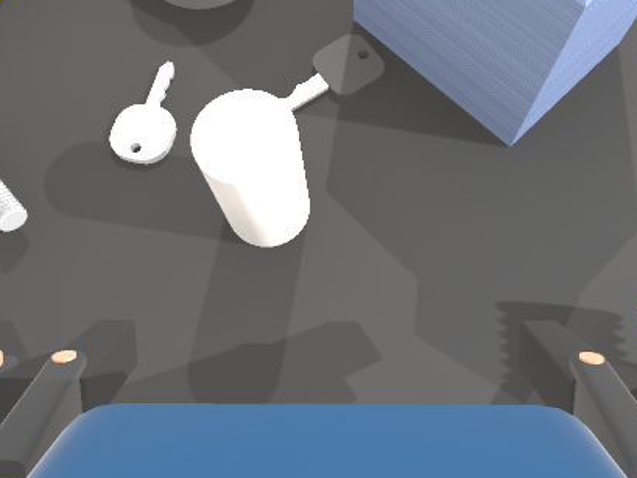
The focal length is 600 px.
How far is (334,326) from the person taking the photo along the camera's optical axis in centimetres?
19.0

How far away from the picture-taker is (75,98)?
222 mm

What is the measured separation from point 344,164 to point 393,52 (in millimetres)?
50

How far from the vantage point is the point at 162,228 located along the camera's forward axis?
20.4cm

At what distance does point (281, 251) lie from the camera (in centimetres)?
19.9

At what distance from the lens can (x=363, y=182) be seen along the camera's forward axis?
206 mm

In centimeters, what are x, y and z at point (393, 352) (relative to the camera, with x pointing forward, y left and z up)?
(18.7, -2.3, -3.5)

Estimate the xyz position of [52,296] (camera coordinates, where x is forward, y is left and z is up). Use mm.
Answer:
(198, 88, -19)

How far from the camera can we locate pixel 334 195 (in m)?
0.20

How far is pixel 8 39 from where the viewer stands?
233 mm

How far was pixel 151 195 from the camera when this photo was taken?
208 millimetres

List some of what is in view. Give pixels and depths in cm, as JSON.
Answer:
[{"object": "key", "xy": [340, 70], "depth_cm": 21.7}, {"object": "cylinder", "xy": [253, 165], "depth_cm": 15.2}]
